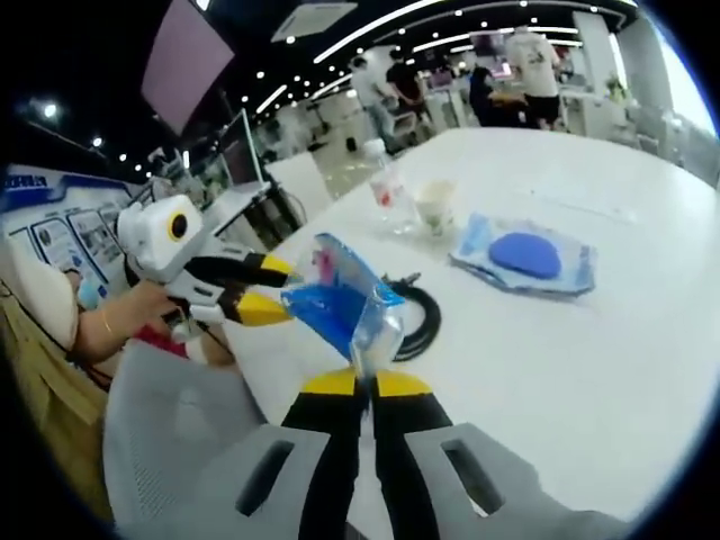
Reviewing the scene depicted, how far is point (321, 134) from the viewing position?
447.0cm

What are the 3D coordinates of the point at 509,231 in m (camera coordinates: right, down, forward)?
(0.222, -0.053, 0.318)

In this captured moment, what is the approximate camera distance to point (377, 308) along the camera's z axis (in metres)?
0.099

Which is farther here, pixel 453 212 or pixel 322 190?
pixel 322 190

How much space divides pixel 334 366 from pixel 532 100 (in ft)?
8.724

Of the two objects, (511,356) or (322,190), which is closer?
(511,356)

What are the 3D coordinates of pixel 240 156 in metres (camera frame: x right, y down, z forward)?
(-0.395, -0.345, 0.627)

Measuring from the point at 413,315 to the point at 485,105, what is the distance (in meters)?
2.404

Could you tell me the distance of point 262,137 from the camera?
4.081 metres

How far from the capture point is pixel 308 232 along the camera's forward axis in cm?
60.1

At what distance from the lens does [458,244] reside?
13.16 inches

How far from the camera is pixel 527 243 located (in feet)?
0.937

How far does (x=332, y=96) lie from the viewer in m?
4.010

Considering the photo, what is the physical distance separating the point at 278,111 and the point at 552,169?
16.949 ft

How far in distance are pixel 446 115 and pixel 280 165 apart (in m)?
2.633

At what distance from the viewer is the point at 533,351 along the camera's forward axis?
193 mm

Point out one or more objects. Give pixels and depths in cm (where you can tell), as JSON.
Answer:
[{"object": "table", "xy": [585, 371]}, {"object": "bag", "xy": [475, 239], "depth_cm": 33.4}, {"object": "black cable", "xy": [419, 318]}]

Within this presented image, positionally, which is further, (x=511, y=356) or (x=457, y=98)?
(x=457, y=98)
